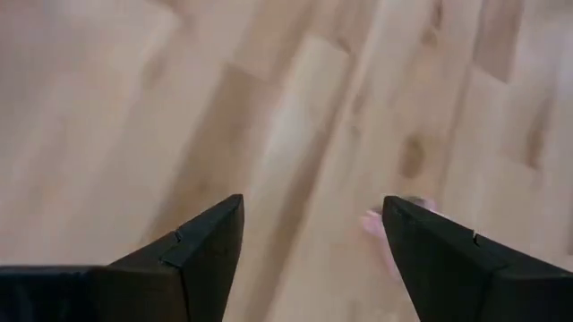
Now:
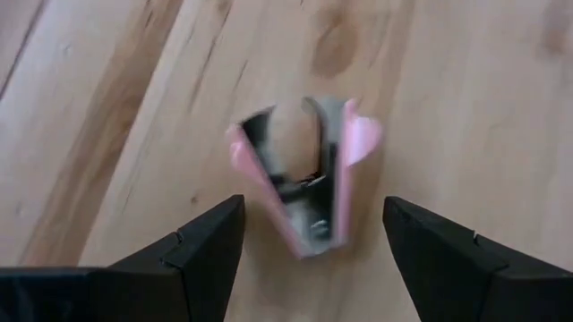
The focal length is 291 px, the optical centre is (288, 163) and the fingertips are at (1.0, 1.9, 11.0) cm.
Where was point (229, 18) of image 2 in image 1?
[360, 142]
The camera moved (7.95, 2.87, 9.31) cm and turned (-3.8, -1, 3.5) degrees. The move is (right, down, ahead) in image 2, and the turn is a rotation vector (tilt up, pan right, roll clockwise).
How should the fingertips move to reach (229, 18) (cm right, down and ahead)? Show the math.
Same point in image 1: (360, 142)
Lens distortion: small
Without the rotation = (360, 142) rotated by (3.8, 1, -3.5) degrees = (364, 118)
Parallax in x = 364 - 229 = 135 px
Pixels from centre = 364 - 288 = 76 px
Depth = (focal length · move right - pixels from centre · move ahead) / parallax = (291 · 7.95 - 76 · 9.31) / 135 = (2313.45 - 707.56) / 135 = 1605.89 / 135 = 11.9 cm
Right of the camera = (x - centre x) · depth / focal length = (229 - 288) · 11.9 / 291 = -2.4 cm
Down from the camera = (y - centre y) · depth / focal length = (18 - 163) · 11.9 / 291 = -5.9 cm
From the fingertips = (right, down, depth) - fingertips = (-2.4, -5.9, 11.9) - (1.0, 1.9, 11.0) = (-3.4, -7.8, 0.9) cm
Would the fingertips close on that exact spot? no
